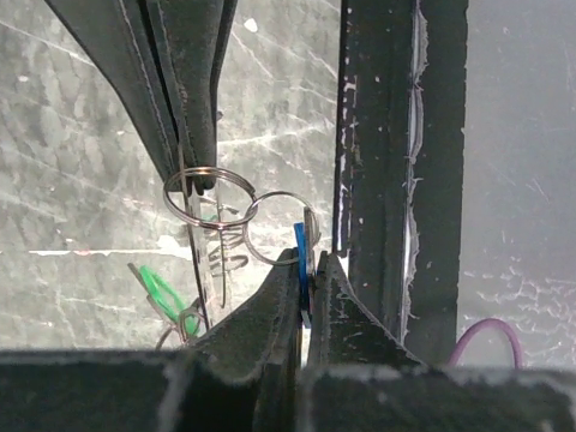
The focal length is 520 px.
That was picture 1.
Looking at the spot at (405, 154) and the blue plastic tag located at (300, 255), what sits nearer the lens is the blue plastic tag located at (300, 255).
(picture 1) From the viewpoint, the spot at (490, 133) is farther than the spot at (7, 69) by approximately 10 centimeters.
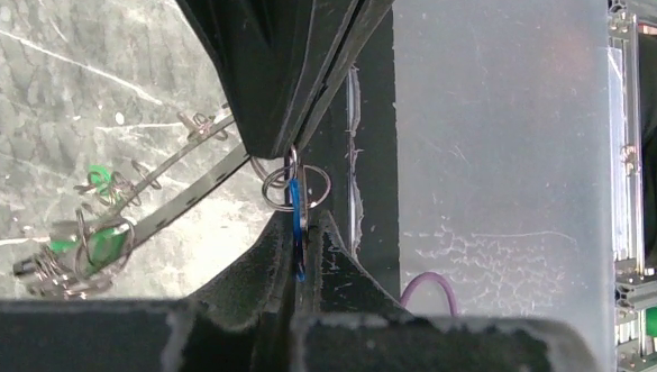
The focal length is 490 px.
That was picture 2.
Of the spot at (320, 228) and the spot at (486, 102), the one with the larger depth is the spot at (486, 102).
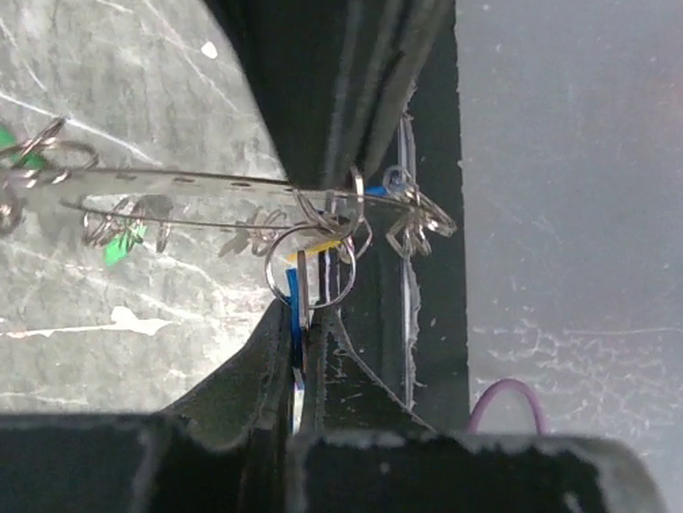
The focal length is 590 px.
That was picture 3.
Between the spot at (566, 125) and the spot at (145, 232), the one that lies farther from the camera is the spot at (566, 125).
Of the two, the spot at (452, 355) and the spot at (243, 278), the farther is the spot at (452, 355).
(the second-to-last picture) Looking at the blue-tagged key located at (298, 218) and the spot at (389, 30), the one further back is the spot at (389, 30).
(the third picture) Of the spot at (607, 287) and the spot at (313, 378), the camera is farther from the spot at (607, 287).
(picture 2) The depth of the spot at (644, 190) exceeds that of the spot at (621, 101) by 20 centimeters.
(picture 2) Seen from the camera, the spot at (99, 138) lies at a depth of 35 centimeters.
